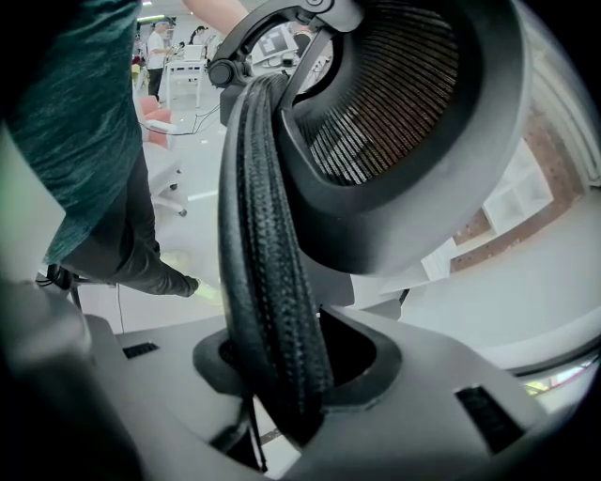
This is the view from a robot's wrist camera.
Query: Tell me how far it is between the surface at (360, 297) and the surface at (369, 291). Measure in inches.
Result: 5.4 inches
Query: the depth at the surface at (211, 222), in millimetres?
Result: 967 millimetres
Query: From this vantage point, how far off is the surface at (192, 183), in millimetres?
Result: 981 millimetres
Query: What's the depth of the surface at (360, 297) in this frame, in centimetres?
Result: 129.4 centimetres
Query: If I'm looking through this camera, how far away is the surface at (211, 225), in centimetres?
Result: 95.7 centimetres
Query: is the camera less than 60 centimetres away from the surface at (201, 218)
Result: no
